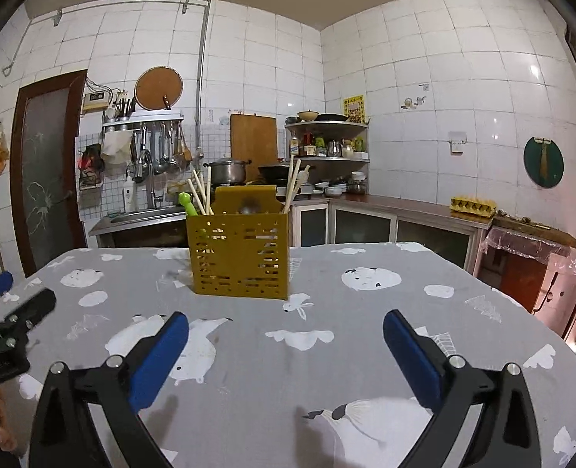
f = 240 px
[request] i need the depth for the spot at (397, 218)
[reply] Around 126.9 cm.
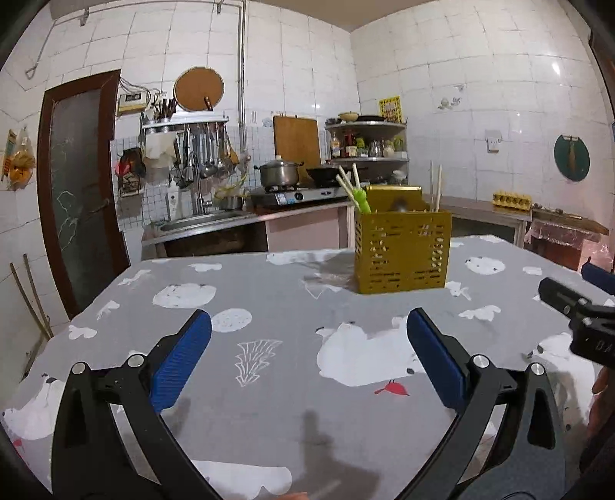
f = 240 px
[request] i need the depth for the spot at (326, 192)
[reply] Around 146.7 cm.
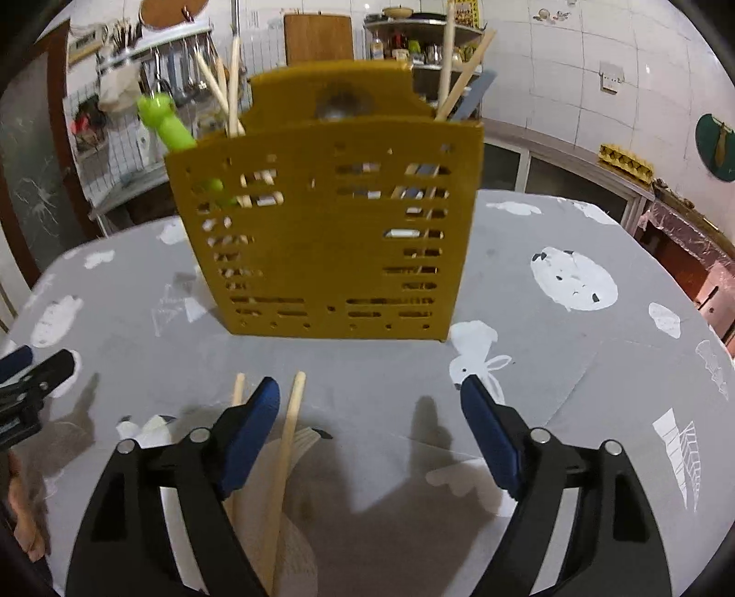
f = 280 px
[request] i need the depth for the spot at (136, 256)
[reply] Around 26.7 cm.
